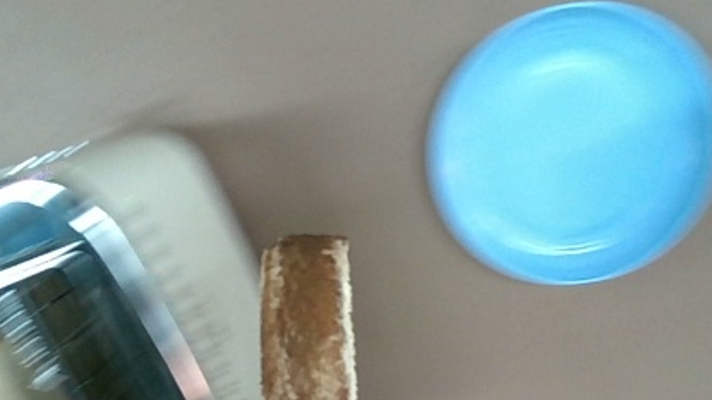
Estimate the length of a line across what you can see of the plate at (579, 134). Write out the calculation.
True size: about 19.8 cm
Opposite edges: (577, 2), (577, 282)
Size in the image = 282 - 2 = 280 px
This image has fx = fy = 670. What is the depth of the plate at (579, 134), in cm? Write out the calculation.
Distance = focal length * true size / size in the image = 670 * 19.8 / 280 = 47.4 cm
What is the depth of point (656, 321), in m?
0.531
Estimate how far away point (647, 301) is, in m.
0.525
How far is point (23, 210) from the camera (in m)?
0.333
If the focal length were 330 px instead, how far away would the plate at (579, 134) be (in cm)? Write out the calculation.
Distance = focal length * true size / size in the image = 330 * 19.8 / 280 = 23.3 cm
